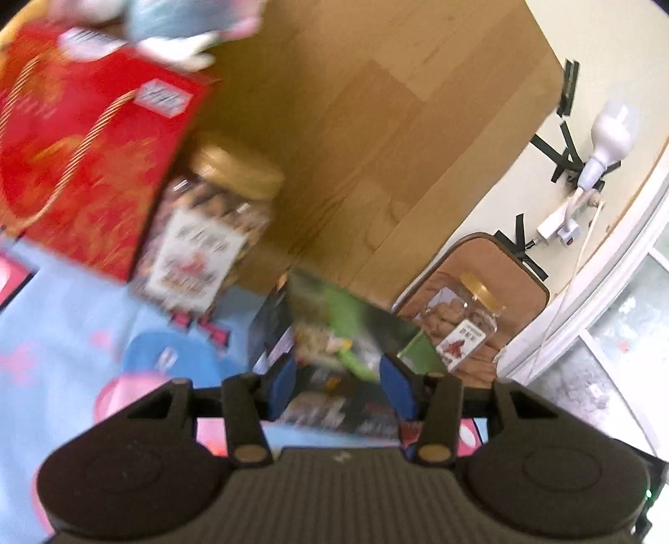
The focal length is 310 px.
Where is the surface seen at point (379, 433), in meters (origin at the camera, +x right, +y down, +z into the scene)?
(0.036, 0.141, 0.277)

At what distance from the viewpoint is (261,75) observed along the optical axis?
25.6cm

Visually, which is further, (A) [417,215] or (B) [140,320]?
(A) [417,215]

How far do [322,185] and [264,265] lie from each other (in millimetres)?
120

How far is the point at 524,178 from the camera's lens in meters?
0.399

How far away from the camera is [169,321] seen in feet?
0.782

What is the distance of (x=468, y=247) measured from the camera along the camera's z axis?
0.444 metres

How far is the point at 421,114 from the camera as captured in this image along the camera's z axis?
1.032ft

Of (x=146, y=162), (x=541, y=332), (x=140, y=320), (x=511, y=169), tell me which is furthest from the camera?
(x=541, y=332)

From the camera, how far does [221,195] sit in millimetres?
209

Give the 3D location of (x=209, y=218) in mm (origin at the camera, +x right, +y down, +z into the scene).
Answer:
(-97, -51, 210)

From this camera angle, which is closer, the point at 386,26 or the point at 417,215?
the point at 386,26

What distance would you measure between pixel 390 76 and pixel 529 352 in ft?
2.098

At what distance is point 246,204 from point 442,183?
0.268 meters

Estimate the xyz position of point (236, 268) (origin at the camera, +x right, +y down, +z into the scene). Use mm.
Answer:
(-88, -17, 250)

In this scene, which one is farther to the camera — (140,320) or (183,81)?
(140,320)

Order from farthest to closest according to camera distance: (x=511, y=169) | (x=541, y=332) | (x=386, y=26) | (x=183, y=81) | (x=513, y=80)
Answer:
(x=541, y=332) > (x=511, y=169) > (x=513, y=80) > (x=386, y=26) > (x=183, y=81)

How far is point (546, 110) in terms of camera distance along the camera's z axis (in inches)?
12.88

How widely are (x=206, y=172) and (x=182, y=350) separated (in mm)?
141

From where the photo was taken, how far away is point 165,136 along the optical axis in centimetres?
16.7

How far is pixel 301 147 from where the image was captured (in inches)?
12.55

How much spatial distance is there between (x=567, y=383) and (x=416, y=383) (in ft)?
2.170

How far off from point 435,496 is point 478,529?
0.037 ft
